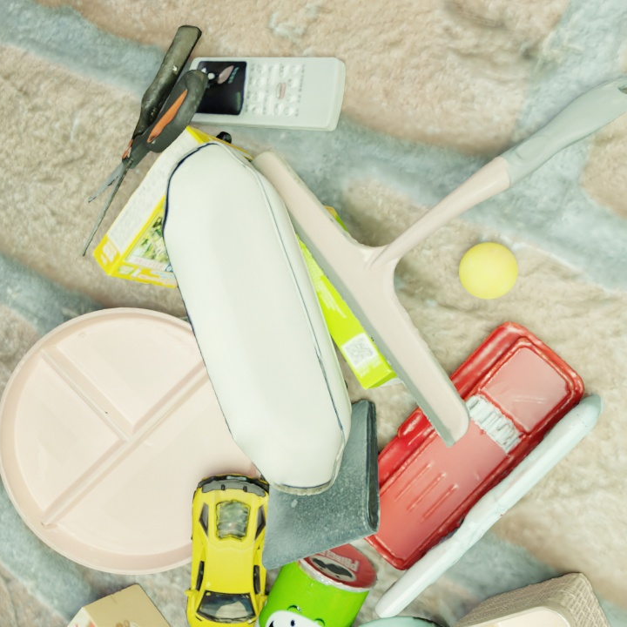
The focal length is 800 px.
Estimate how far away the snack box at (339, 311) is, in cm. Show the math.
Endpoints: (299, 242), (393, 384)
Actual span ~ 12.8 cm
Span in the image = sqrt((393 - 299)**2 + (384 - 242)**2) = 170 px
Distance = focal length * actual span / span in the image = 800 * 12.8 / 170 = 60.2 cm
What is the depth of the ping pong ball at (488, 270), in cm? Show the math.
Endpoints: (457, 270), (518, 270)
Actual span ~ 4.3 cm
Span in the image = 518 - 457 = 61 px
Distance = focal length * actual span / span in the image = 800 * 4.3 / 61 = 56.4 cm
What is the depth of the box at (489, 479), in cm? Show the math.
Endpoints: (597, 395), (376, 616)
Actual span ~ 21.5 cm
Span in the image = sqrt((597 - 376)**2 + (616 - 395)**2) = 313 px
Distance = focal length * actual span / span in the image = 800 * 21.5 / 313 = 55.0 cm
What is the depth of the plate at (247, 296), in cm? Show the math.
Endpoints: (198, 146), (314, 490)
Actual span ~ 27.0 cm
Span in the image = sqrt((314 - 198)**2 + (490 - 146)**2) = 363 px
Distance = focal length * actual span / span in the image = 800 * 27.0 / 363 = 59.5 cm
